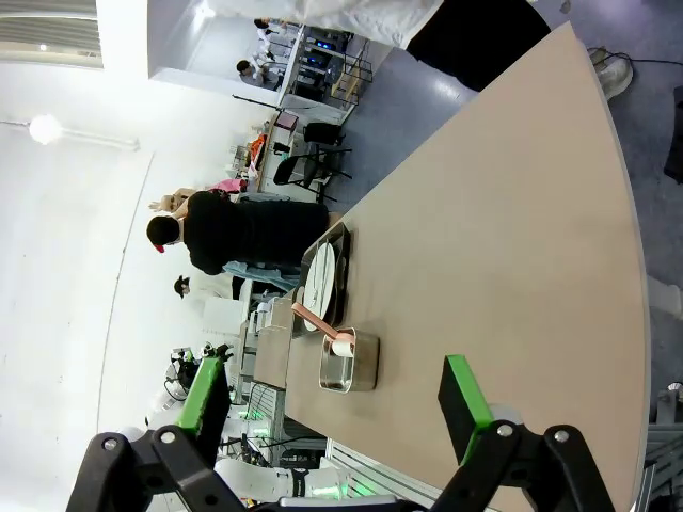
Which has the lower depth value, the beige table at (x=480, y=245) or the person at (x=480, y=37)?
beige table
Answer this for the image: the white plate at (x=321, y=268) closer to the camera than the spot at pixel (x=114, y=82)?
yes
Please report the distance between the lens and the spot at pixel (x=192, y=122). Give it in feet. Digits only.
14.5
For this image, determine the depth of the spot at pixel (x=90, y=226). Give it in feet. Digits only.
14.2
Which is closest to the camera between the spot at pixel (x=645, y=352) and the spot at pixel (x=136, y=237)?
spot at pixel (x=645, y=352)
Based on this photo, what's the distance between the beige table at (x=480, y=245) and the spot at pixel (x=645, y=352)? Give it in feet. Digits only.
0.9
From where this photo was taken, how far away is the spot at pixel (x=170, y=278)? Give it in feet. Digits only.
15.3
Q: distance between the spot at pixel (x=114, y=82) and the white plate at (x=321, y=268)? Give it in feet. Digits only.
14.3
